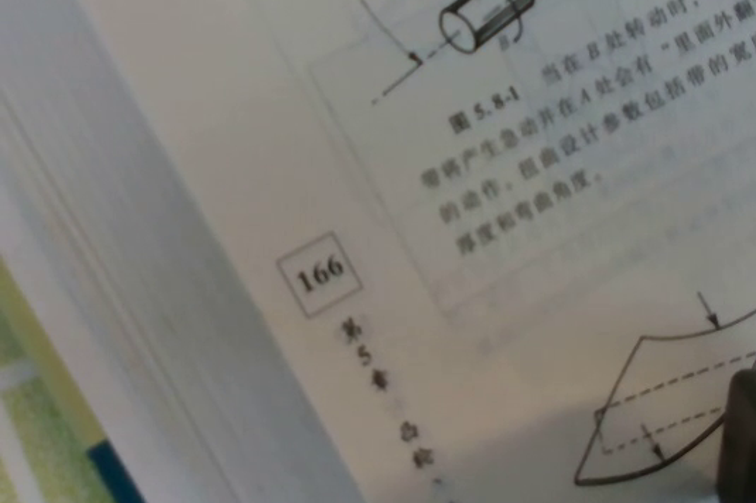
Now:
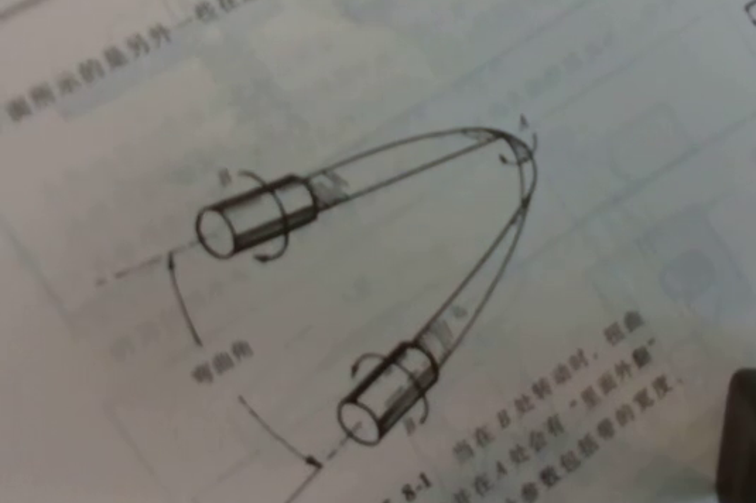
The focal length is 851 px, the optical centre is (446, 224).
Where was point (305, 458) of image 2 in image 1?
[408, 53]
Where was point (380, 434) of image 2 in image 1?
[476, 45]
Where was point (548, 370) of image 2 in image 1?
[644, 12]
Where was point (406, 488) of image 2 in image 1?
[496, 97]
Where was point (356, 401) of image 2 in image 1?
[457, 12]
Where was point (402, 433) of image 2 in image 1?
[496, 47]
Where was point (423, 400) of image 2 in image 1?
[518, 21]
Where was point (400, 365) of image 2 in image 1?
out of view
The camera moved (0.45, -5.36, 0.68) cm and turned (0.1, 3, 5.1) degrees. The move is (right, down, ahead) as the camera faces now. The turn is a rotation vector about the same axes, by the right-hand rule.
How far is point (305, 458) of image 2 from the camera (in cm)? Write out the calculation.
In image 1: (408, 53)
Lens distortion: small
With the camera's turn undone = (408, 53) rotated by (-0.1, -3, -5.1) degrees = (348, 60)
Disparity in y = 60 − 458 = -398 px
Pixels from centre = 60 − 224 = -164 px
Depth = (focal length × move down − pixels from centre × move ahead) ÷ disparity = (851 × (-5.36) − (-164) × 0.68) ÷ (-398) = (-4561.36 − (-111.52)) ÷ (-398) = -4449.84 ÷ (-398) = 11.2 cm
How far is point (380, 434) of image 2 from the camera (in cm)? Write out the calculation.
In image 1: (476, 45)
Lens distortion: small
With the camera's turn undone = (476, 45) rotated by (-0.1, -3, -5.1) degrees = (416, 47)
Disparity in y = 47 − 434 = -387 px
Pixels from centre = 47 − 224 = -177 px
Depth = (focal length × move down − pixels from centre × move ahead) ÷ disparity = (851 × (-5.36) − (-177) × 0.68) ÷ (-387) = (-4561.36 − (-120.36)) ÷ (-387) = -4441 ÷ (-387) = 11.5 cm
